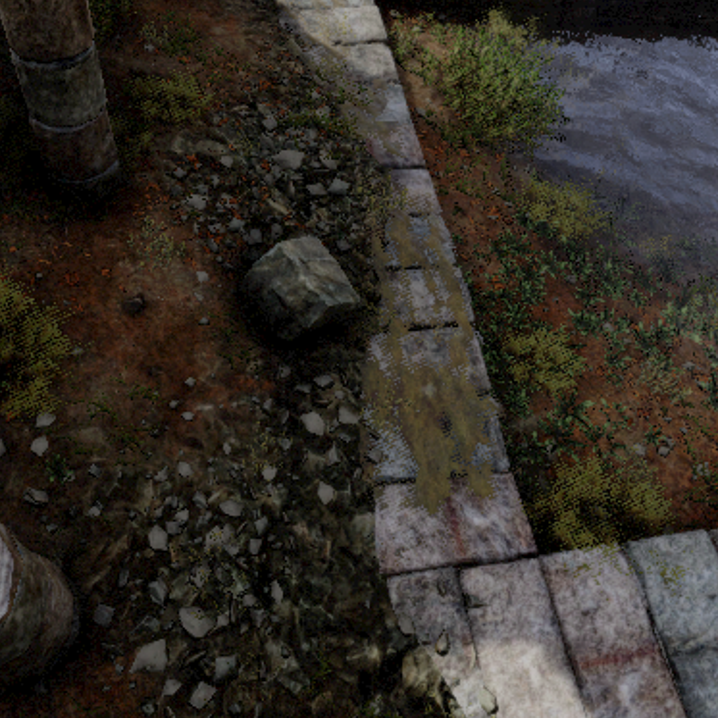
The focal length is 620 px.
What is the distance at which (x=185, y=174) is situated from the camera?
531 centimetres

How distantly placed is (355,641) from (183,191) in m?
3.80

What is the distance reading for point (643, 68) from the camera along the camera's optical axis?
28.0 ft

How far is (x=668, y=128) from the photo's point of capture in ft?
26.3

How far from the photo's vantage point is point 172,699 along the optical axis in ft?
11.5

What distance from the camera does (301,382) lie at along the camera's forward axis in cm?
470

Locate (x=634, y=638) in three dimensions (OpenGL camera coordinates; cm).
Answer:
(179, -183, -444)

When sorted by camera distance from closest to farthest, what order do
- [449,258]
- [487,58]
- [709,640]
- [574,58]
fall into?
[709,640], [449,258], [487,58], [574,58]

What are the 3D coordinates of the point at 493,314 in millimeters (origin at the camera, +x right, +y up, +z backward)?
(1191, 425, -5749)

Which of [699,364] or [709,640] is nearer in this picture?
[709,640]

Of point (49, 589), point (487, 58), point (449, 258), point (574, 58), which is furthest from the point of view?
point (574, 58)

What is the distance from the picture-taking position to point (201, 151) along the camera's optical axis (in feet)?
18.3

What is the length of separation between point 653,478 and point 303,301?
3.18 meters

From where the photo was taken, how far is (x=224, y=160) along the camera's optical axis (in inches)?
219

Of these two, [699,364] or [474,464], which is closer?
[474,464]

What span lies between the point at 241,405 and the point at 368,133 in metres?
3.49

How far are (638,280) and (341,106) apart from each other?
356cm

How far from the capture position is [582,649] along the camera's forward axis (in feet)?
14.3

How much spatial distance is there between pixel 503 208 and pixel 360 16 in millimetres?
3011

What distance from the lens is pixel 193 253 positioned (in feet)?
16.1

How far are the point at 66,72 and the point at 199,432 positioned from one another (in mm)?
2600

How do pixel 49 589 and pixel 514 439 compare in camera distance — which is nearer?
pixel 49 589

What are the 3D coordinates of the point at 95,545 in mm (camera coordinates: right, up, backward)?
(-1641, -1142, -3726)
